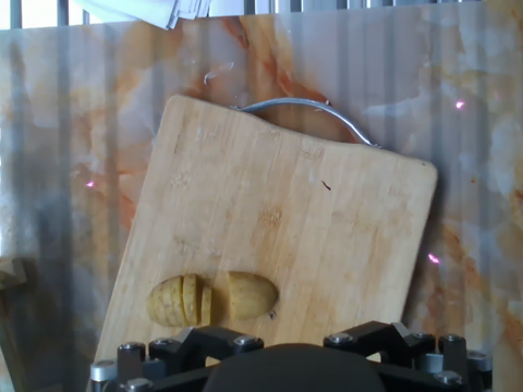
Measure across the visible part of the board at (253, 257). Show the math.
True span: about 23.1 cm
Edge pixels: (132, 225), (404, 298)
Span in the image = sqrt((404 - 132)^2 + (298 - 225)^2) = 282 px
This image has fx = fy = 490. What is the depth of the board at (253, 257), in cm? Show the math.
Distance from the camera = focal length * true span / span in the image = 490 * 23.1 / 282 = 40.1 cm
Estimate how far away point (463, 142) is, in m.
0.42
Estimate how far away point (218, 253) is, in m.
0.40
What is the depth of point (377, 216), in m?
0.41
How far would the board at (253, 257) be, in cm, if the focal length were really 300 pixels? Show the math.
Distance from the camera = focal length * true span / span in the image = 300 * 23.1 / 282 = 24.6 cm
